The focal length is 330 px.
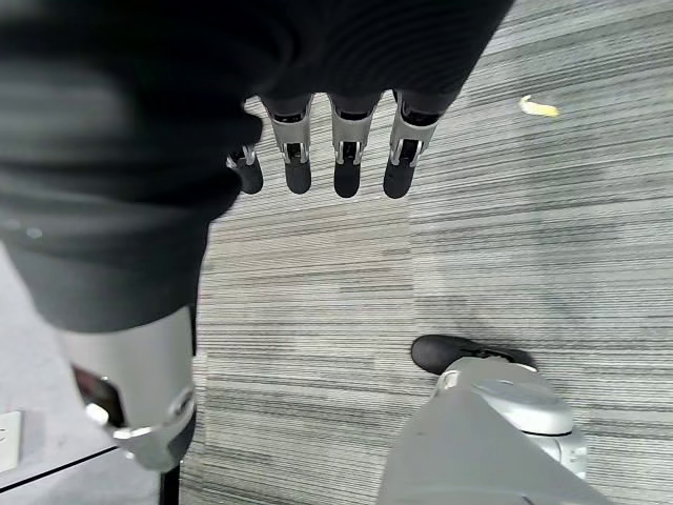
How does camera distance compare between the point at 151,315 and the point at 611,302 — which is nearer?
the point at 151,315

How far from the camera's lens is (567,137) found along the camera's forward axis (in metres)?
0.560

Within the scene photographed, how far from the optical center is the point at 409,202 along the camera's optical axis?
2.132 feet

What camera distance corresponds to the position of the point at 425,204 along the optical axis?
25.07 inches

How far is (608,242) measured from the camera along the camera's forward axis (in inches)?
20.57

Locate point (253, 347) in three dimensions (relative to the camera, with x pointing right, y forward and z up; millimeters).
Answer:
(-151, 746, -176)

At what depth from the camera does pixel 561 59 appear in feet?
1.894

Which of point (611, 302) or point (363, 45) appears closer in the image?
point (363, 45)

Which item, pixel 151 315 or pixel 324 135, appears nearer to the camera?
pixel 151 315

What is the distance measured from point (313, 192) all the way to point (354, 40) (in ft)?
2.210

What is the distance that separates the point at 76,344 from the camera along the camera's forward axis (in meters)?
0.068

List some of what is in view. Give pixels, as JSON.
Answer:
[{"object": "small yellowish scrap", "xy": [538, 108]}]

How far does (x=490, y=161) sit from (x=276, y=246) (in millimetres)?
460

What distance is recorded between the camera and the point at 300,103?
12.2 centimetres

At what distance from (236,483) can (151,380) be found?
0.794 metres

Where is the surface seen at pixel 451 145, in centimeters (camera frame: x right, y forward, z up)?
(24.8, 63.2, 23.5)

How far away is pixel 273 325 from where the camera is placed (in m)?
0.734

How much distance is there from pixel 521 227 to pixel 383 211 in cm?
24.1
